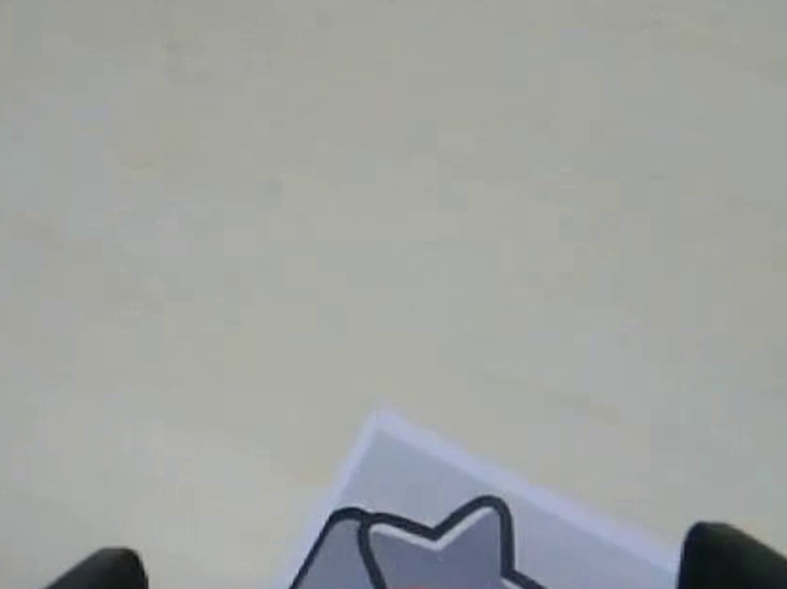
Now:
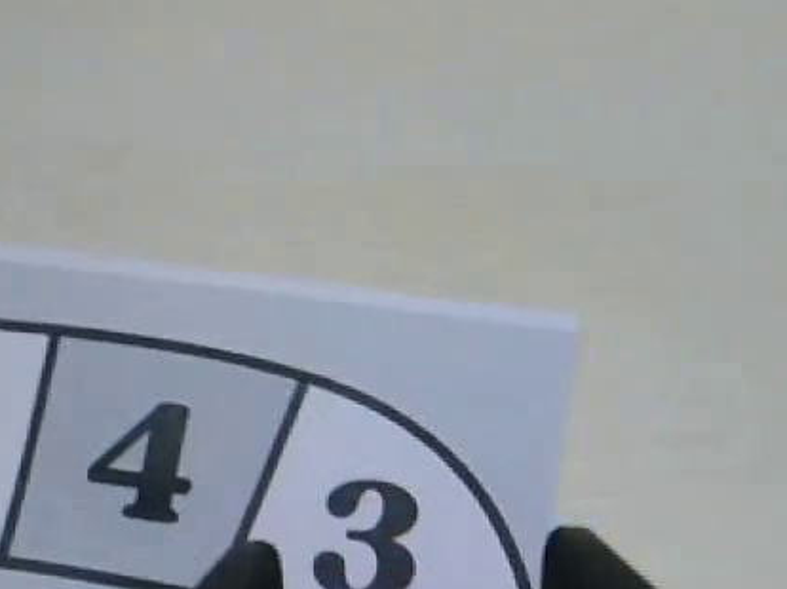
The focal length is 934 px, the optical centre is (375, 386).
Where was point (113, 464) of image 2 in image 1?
out of view
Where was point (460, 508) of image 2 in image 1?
out of view
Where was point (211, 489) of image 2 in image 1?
out of view
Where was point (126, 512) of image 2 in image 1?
out of view
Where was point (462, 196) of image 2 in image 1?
out of view
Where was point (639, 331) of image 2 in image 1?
out of view
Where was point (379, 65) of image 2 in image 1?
out of view
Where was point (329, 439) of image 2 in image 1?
out of view
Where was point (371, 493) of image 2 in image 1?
out of view
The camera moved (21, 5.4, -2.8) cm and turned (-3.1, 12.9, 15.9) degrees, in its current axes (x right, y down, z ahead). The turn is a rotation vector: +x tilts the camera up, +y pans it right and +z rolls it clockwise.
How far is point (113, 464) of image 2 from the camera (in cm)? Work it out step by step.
In image 1: out of view, so can't triangulate
Depth ≈ 18.1 cm
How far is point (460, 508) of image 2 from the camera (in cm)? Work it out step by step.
In image 1: out of view, so can't triangulate
Depth ≈ 17.9 cm
